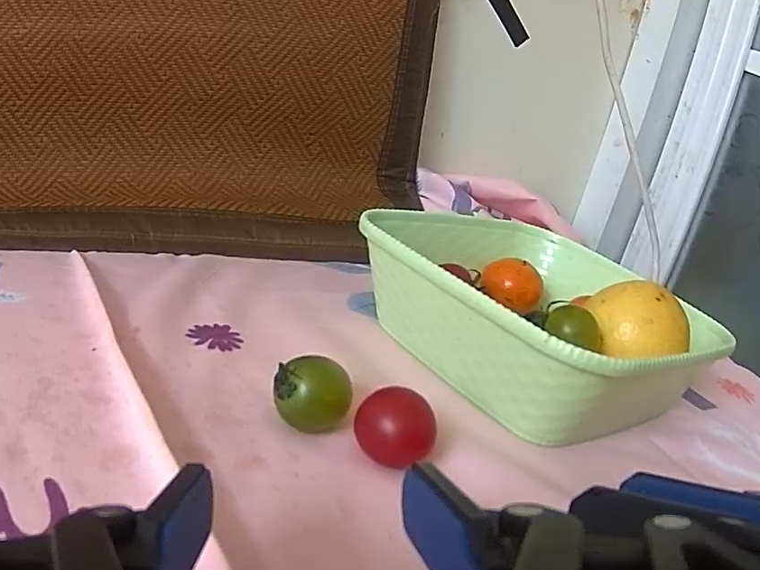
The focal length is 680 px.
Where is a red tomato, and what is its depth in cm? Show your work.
Location: (393, 420)
Opposite edges: (361, 447), (430, 406)
Apparent span = sqrt((430 - 361)^2 + (447 - 406)^2) = 80 px
Real span: about 2.8 cm
Distance = focal length * real span / apparent span = 680 * 2.8 / 80 = 23.8 cm
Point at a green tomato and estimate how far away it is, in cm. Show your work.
Location: (312, 387)
Opposite edges: (273, 394), (352, 394)
Apparent span = 352 - 273 = 79 px
Real span: about 2.9 cm
Distance = focal length * real span / apparent span = 680 * 2.9 / 79 = 25.0 cm
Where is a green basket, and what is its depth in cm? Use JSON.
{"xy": [553, 392], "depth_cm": 25.8}
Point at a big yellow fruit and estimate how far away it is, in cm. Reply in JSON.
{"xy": [639, 318], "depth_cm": 29.5}
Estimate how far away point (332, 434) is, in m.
0.251
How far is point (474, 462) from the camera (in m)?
0.254
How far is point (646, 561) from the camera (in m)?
0.086
